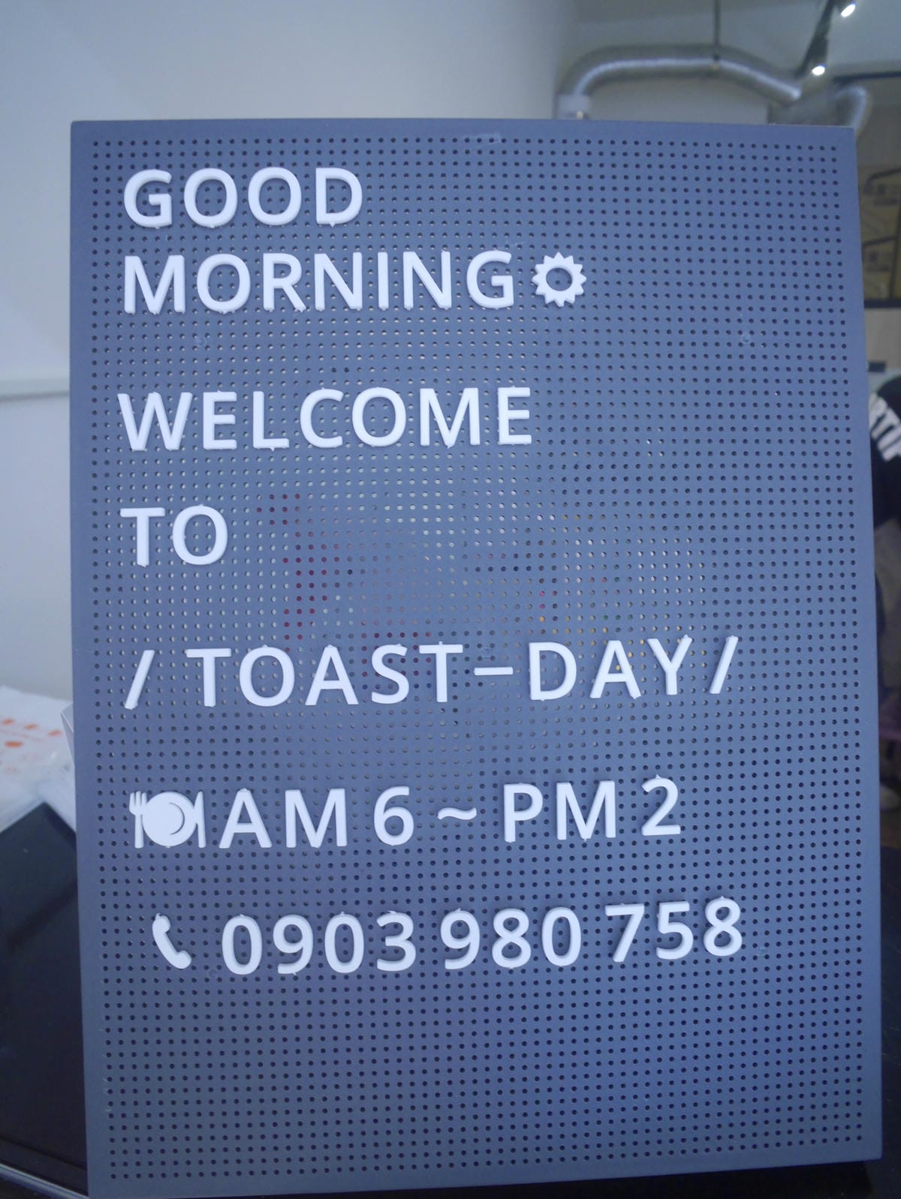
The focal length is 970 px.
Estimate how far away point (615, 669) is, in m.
0.354
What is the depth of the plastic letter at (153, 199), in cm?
34.9
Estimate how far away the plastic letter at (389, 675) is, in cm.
35.1
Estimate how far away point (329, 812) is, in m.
0.347
